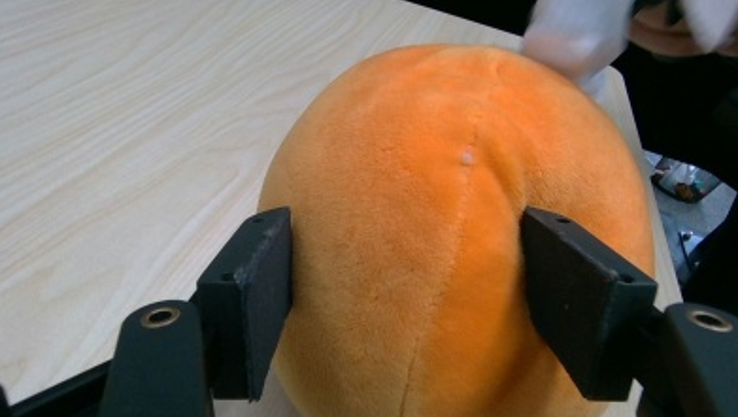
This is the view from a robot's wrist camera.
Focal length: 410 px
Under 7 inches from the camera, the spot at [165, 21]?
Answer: No
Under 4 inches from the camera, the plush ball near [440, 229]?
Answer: Yes
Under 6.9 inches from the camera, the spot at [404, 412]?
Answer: Yes
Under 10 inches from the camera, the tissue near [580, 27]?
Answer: Yes
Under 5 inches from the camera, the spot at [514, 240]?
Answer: Yes
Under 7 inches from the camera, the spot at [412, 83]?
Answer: Yes
